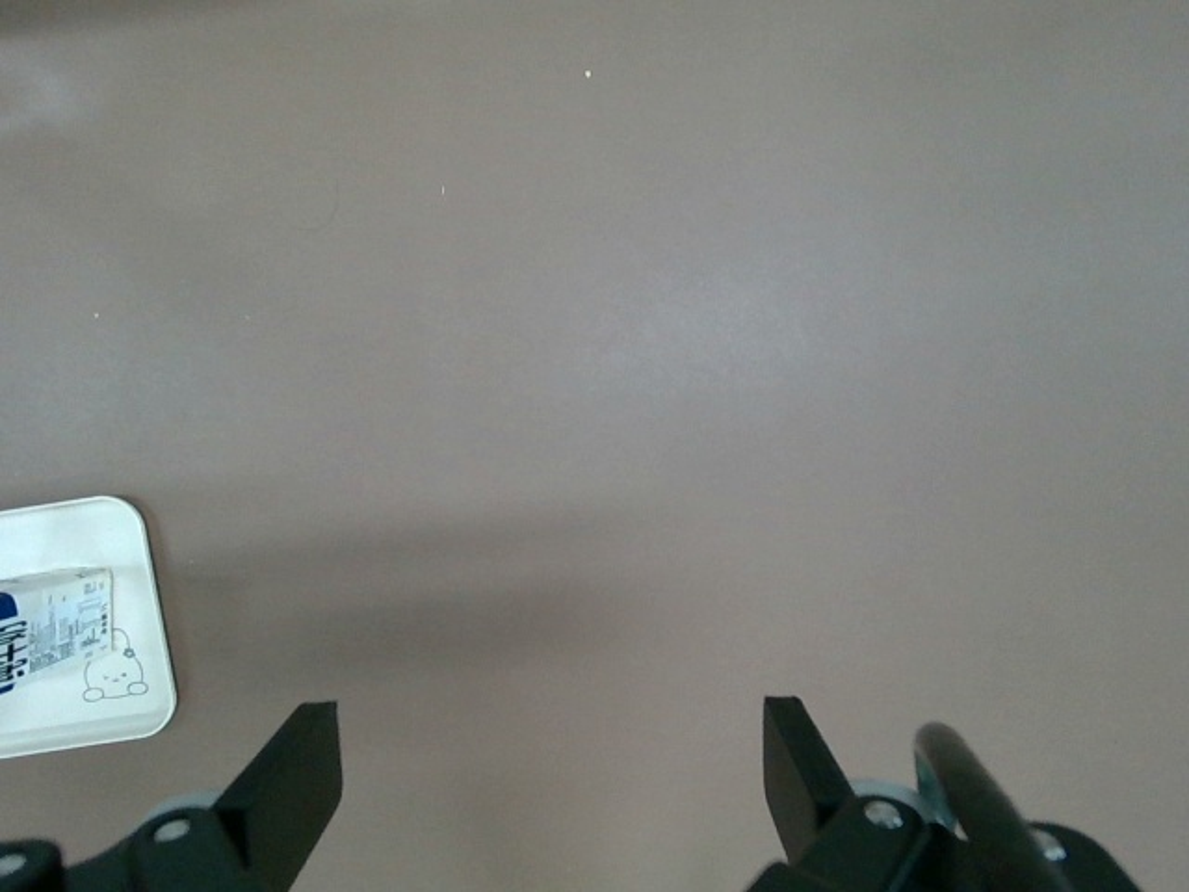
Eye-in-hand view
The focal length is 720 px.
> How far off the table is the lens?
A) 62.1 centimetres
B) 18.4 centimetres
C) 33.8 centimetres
A) 62.1 centimetres
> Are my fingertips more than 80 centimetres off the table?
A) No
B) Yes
A) No
